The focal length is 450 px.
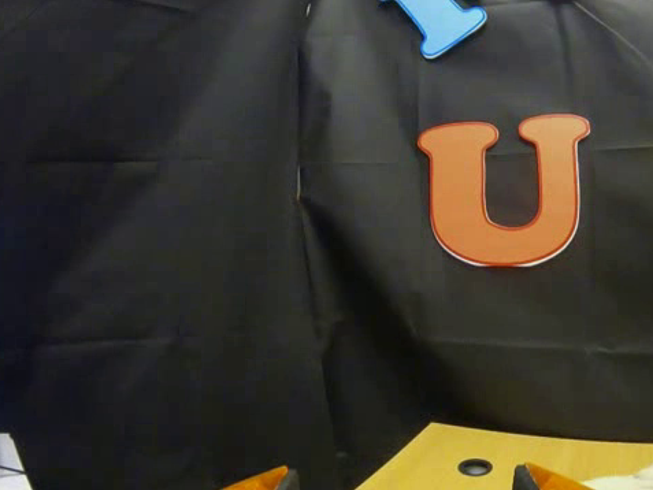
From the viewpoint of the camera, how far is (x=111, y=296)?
2.369 ft

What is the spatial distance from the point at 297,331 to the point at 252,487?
748 millimetres

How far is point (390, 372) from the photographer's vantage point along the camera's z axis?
78.2 cm

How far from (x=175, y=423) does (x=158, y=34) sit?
0.86 m

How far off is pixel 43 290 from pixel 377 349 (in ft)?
2.09

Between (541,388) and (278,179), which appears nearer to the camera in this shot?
(541,388)

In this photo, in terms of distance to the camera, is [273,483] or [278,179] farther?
[278,179]

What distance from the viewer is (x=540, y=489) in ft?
0.32

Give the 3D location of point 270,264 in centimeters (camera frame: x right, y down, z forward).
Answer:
(-11.1, 4.2, 85.2)

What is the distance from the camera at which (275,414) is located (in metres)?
0.81

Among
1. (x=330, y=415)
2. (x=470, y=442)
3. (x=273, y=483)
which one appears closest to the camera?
(x=273, y=483)

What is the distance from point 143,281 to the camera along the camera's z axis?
2.461ft

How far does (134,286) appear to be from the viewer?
742 millimetres

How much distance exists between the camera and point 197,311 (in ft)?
2.57

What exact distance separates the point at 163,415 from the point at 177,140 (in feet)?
1.90

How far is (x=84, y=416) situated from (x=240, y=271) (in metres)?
0.44

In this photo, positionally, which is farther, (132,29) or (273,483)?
(132,29)

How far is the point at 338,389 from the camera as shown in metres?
0.85

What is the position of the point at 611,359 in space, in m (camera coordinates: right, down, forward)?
(0.443, 0.200, 0.558)

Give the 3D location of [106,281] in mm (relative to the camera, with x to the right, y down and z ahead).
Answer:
(-403, 62, 720)

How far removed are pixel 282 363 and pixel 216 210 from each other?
0.36 metres

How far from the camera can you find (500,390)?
66.1 cm

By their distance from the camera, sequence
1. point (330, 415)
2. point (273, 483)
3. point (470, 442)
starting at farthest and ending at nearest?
point (330, 415)
point (470, 442)
point (273, 483)
